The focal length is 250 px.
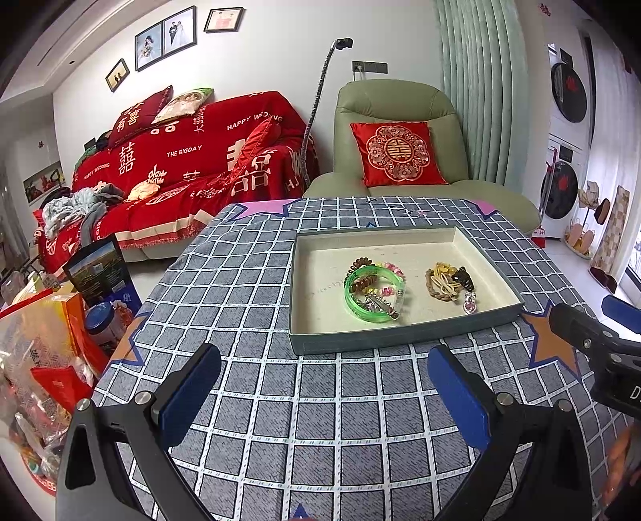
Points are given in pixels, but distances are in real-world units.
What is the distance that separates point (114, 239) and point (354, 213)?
0.61 meters

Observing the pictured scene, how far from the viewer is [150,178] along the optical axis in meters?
1.41

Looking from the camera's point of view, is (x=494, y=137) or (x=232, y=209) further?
(x=494, y=137)

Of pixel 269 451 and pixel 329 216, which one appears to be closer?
pixel 269 451

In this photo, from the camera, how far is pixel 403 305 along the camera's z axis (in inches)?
11.53

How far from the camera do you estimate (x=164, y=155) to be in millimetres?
1376

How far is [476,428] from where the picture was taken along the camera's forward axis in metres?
0.05

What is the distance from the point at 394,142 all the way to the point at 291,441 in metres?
1.20

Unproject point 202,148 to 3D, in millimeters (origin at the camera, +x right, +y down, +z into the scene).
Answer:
(-817, -857, 1376)

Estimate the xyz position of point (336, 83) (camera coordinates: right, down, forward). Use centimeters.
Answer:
(9.4, -134.0, 136.1)

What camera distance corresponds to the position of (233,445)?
16.9 cm

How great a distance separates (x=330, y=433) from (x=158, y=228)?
1.29 m

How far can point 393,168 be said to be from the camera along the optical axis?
1.02 m

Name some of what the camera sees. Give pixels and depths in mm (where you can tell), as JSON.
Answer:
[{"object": "green bangle", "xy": [375, 295]}, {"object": "bench", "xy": [257, 281], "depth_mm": 355}, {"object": "tray", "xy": [401, 337], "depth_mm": 238}, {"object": "small pink clip", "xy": [470, 305], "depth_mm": 273}]

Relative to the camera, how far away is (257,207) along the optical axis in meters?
0.60

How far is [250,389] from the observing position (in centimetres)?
21.6

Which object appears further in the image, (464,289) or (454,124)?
(454,124)

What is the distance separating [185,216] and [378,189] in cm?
90.3
